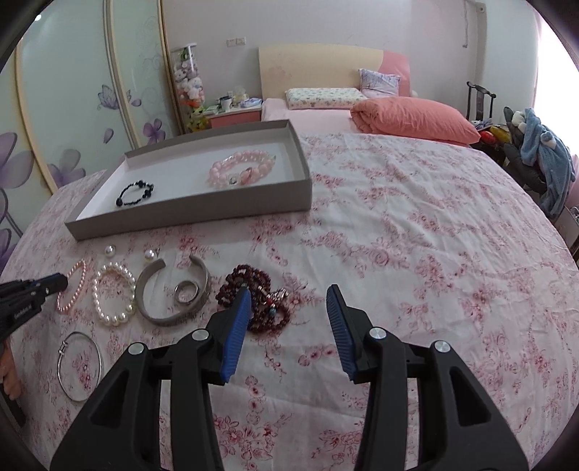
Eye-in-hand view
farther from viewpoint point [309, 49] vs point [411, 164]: Point [309, 49]
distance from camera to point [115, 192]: 0.280 m
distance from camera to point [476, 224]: 0.191 m
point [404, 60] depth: 1.491 m
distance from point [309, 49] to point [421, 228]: 2.098 m
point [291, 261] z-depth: 0.174 m
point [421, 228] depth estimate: 0.190 m
